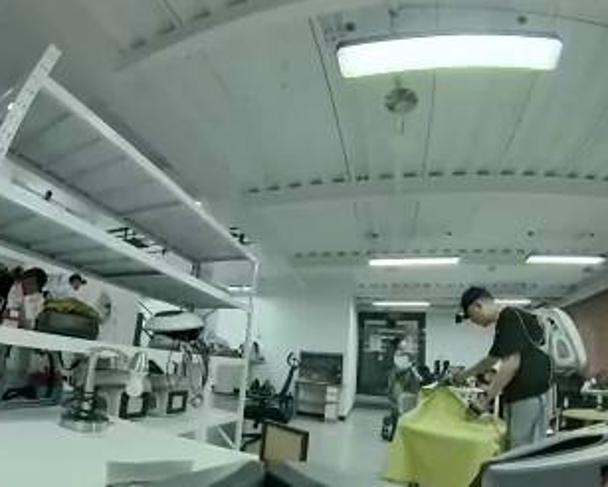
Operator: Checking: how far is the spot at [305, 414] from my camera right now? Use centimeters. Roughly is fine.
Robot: 431 centimeters
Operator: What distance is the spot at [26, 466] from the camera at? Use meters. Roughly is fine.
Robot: 0.31 meters
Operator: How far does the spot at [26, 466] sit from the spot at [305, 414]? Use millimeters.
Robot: 4682 millimeters
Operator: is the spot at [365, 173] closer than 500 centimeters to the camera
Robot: yes
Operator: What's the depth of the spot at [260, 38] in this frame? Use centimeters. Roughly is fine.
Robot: 177 centimeters
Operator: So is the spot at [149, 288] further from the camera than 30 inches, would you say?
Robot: yes
